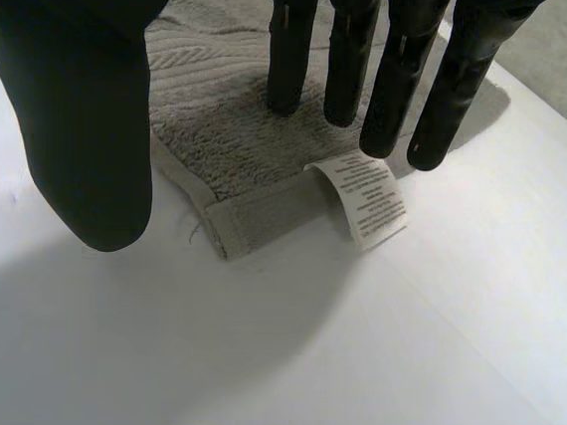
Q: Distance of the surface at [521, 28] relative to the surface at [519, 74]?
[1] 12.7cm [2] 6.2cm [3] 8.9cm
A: 2
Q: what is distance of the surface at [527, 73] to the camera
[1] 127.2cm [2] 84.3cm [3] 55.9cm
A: 3
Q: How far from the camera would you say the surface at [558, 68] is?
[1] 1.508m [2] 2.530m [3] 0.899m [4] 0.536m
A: 4
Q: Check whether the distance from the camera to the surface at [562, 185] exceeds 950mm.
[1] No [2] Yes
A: 1
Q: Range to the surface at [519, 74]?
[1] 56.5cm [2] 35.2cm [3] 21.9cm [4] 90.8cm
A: 1
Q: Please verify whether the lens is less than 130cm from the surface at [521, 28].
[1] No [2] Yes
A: 2
